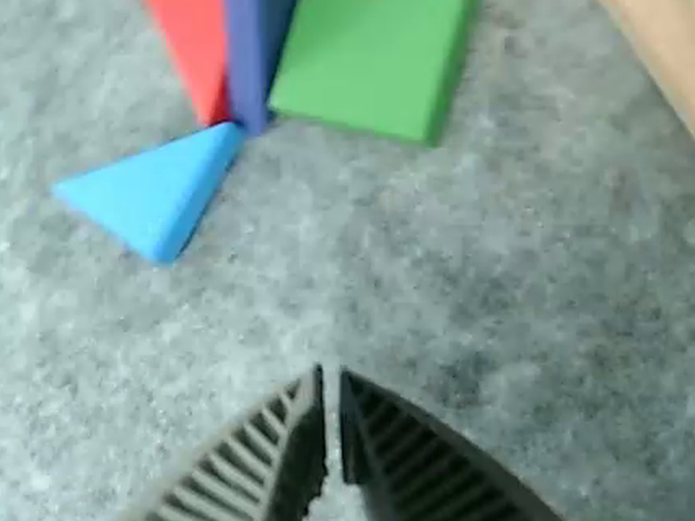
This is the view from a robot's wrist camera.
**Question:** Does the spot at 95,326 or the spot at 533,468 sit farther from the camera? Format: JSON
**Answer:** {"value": "spot at 95,326"}

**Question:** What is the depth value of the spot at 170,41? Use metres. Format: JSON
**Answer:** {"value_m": 0.17}

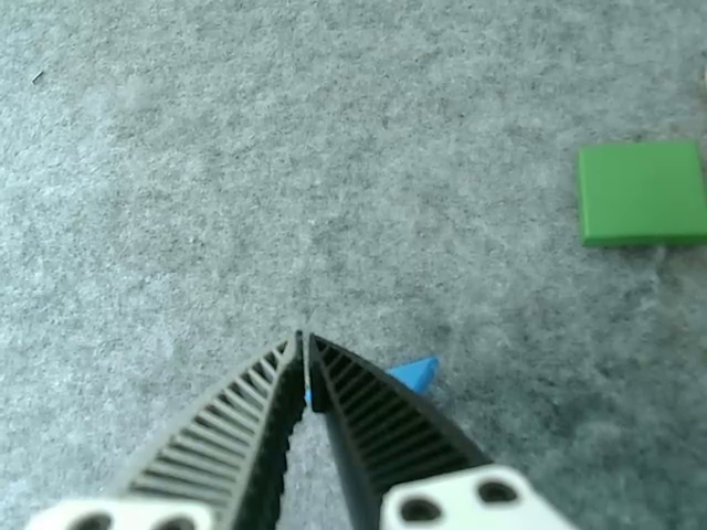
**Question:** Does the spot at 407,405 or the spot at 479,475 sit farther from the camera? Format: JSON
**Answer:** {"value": "spot at 407,405"}

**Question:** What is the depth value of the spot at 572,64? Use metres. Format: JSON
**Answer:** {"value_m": 0.19}

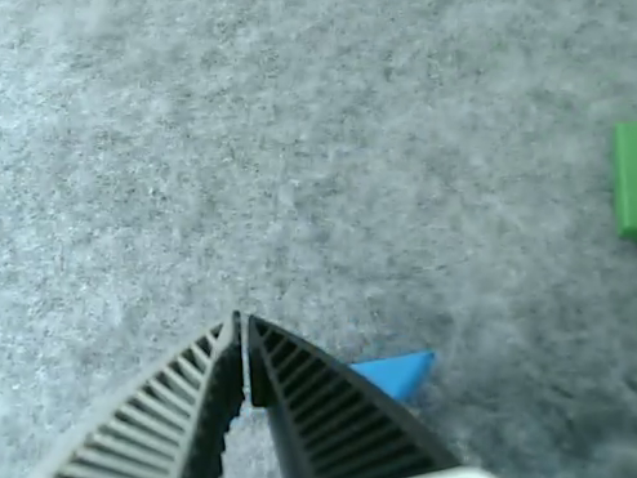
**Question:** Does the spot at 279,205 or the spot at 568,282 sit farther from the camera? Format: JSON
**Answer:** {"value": "spot at 279,205"}

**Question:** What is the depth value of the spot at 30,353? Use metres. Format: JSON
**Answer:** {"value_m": 0.20}

